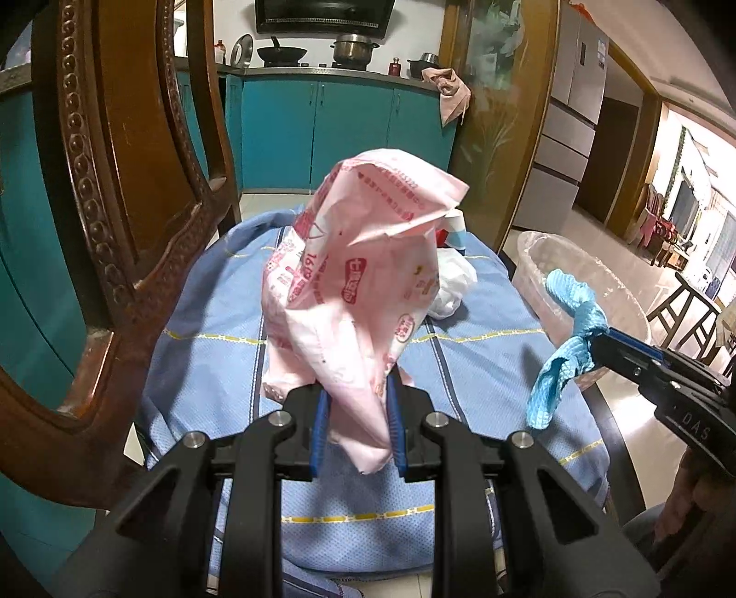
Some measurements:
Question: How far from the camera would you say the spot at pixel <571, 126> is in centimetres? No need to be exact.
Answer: About 120 cm.

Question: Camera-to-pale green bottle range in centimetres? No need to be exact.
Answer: Pale green bottle not visible.

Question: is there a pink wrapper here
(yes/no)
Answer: Yes.

